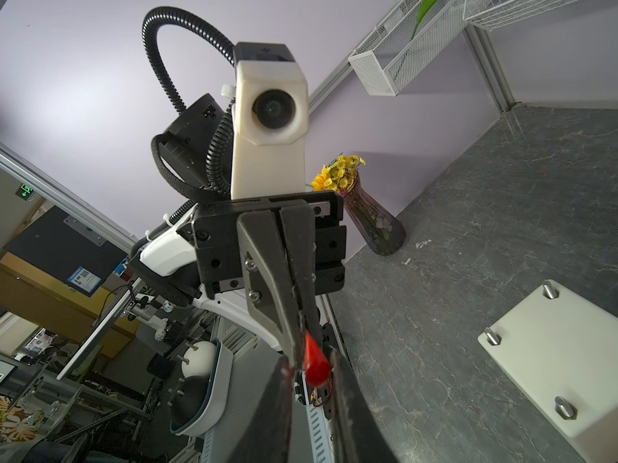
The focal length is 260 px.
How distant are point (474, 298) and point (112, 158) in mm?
848

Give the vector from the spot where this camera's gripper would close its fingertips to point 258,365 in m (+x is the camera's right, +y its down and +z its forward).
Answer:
(-0.149, 0.324, 0.686)

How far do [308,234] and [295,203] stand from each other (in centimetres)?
2.3

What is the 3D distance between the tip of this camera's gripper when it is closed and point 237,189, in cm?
10.0

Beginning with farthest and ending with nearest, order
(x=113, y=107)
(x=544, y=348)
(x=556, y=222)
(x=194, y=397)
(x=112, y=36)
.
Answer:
(x=194, y=397) → (x=113, y=107) → (x=112, y=36) → (x=556, y=222) → (x=544, y=348)

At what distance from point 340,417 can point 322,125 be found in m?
0.687

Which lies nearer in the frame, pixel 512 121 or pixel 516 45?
pixel 516 45

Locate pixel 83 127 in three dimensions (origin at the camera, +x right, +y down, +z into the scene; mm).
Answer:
(-531, -228, 604)

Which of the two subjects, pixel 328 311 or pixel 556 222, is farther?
pixel 328 311

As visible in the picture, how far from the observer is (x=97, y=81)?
0.574 metres

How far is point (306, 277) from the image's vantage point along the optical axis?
0.428 feet

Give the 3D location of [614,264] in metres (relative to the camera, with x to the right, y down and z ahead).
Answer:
(0.422, 0.043, 0.359)

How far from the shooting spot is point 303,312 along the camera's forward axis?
0.120 meters

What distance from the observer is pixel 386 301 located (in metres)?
0.598

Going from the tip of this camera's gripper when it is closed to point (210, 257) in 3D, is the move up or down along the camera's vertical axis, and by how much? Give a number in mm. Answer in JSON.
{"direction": "up", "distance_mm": 35}

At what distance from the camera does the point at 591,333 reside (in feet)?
0.840

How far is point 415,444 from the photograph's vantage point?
0.400m

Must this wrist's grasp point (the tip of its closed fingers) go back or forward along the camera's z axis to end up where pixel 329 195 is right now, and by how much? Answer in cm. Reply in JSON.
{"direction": "forward", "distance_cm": 8.0}

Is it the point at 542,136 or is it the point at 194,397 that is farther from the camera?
the point at 194,397

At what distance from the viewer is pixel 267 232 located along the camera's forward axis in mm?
140

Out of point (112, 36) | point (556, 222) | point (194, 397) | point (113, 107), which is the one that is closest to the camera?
point (556, 222)

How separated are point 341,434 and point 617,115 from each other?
751 millimetres

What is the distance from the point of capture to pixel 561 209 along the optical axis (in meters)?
0.451

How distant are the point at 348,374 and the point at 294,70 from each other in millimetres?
125

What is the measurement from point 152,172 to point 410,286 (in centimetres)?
68.2

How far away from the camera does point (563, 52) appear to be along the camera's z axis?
53.2 cm

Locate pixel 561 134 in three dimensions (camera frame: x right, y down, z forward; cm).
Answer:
(53.0, -18.9, 54.0)
